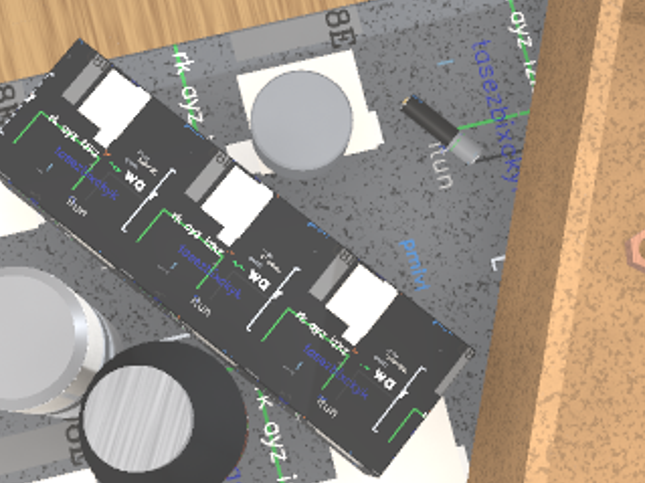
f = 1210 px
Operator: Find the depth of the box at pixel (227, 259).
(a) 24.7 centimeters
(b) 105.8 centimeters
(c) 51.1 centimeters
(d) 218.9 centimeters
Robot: c
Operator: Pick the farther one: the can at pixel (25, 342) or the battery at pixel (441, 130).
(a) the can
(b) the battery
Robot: b
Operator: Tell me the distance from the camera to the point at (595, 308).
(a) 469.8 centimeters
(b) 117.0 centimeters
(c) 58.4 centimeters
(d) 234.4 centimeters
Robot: c
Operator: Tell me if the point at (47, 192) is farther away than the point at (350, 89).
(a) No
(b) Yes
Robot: a
